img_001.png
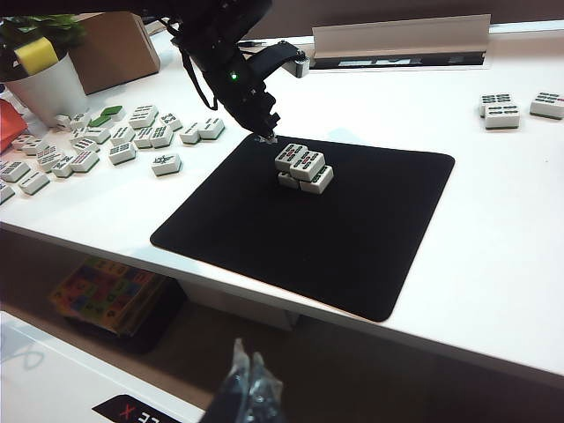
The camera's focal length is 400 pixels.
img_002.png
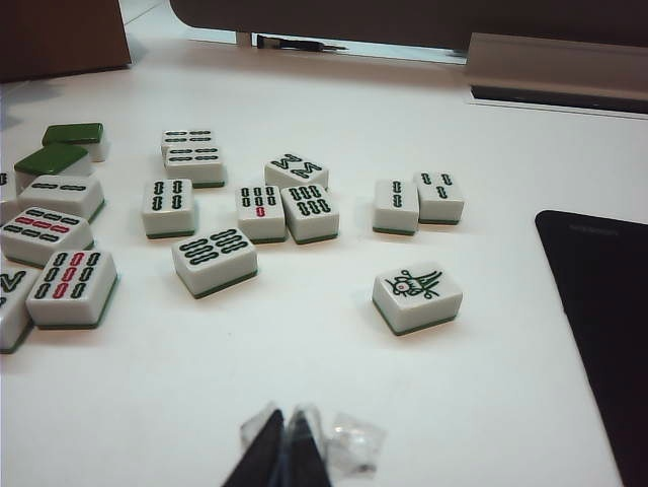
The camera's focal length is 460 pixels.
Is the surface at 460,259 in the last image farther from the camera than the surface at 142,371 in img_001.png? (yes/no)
No.
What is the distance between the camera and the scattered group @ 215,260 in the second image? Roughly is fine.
275 mm.
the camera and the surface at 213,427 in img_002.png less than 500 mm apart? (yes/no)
Yes.
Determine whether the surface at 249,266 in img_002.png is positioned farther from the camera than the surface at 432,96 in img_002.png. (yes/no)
No.
